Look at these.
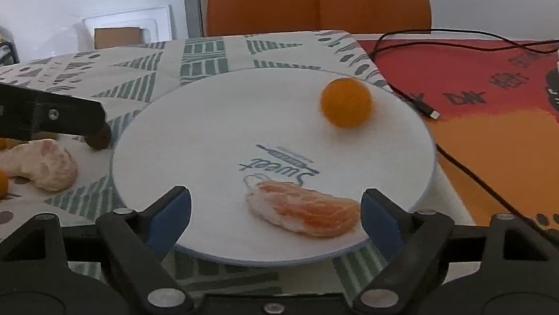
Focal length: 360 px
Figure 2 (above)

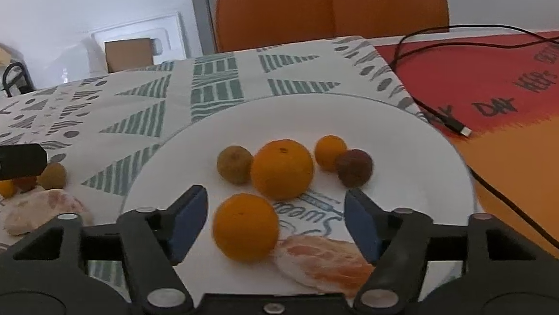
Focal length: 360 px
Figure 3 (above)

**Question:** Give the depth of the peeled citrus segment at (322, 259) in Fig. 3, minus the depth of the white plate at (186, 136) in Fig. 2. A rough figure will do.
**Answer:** -0.10 m

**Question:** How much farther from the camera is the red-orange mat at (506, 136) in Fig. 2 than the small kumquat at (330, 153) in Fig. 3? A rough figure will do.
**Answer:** 0.04 m

